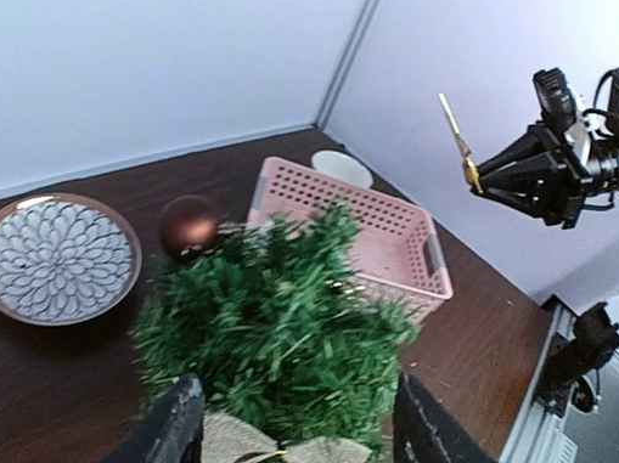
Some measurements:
Pushing the brown ball to the patterned plate at (x=55, y=259) moves it, in depth from the camera, farther
For the patterned plate at (x=55, y=259) to get to the brown ball, it must be dragged across the image to the right.
